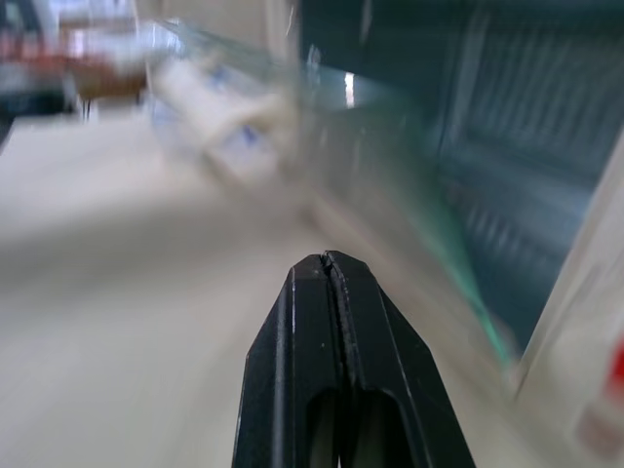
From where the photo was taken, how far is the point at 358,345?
0.061 m

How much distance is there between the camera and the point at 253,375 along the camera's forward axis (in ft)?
0.200

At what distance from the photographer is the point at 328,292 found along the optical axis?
0.243ft

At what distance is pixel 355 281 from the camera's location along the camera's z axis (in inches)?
2.94

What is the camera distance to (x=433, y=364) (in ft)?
0.203

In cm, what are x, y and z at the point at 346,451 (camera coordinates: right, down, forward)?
(0.6, 3.6, 6.2)

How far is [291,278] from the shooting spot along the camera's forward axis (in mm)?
78

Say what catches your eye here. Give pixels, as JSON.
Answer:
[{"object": "glass-paned door", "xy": [390, 194]}]

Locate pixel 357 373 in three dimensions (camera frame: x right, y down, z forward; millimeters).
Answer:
(8, 21, 58)

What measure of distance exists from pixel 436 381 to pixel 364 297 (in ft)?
0.061

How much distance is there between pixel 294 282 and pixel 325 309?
0.033 ft

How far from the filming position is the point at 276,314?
0.233ft

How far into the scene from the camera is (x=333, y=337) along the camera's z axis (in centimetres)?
6.4
